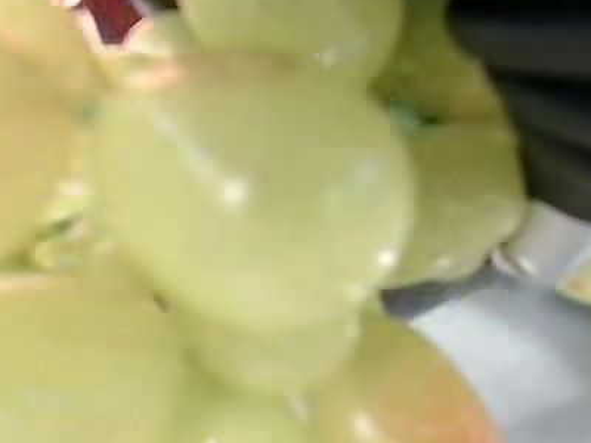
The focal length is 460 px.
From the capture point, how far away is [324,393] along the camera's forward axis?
0.239 ft

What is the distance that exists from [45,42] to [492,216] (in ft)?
0.218

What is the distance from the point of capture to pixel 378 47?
0.220 feet

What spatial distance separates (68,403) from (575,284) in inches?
3.60

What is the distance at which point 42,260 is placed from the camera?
2.39 inches

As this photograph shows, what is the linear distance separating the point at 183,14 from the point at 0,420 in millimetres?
57

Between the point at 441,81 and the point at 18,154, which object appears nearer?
the point at 18,154

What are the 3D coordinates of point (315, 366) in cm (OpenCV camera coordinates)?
(0.3, 2.2, 6.9)

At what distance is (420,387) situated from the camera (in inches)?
2.90

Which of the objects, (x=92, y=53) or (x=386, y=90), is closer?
(x=92, y=53)

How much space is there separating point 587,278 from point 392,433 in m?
0.054

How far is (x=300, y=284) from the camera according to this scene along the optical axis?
0.061 m

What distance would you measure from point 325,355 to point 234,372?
14 mm

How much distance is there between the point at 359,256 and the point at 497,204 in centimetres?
2.7

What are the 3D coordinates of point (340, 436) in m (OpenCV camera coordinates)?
(0.007, 0.034, 0.072)

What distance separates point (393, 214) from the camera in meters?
0.067

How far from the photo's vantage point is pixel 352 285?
0.065 meters

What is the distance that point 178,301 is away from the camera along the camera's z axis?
0.063 m

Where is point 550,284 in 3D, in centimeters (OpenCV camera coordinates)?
(4.8, 1.2, 8.3)

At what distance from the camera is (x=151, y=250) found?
0.061 m
